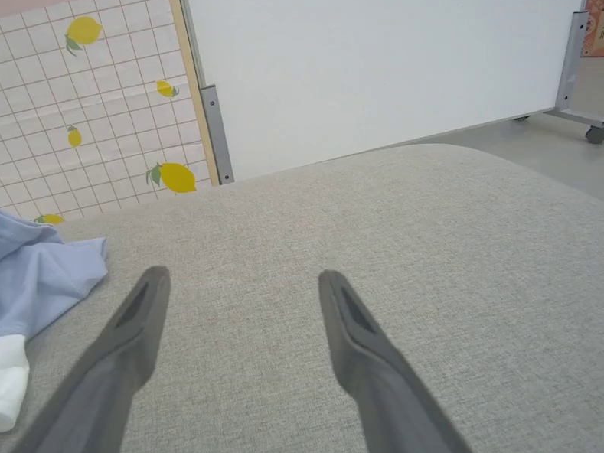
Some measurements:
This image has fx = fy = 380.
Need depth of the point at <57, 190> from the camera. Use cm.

About 77.6 cm.

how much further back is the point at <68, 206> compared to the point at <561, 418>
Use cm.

Close to 61.7 cm.

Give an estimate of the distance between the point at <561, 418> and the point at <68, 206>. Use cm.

Close to 90.4 cm.

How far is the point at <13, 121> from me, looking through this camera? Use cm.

Depth: 68.8 cm.

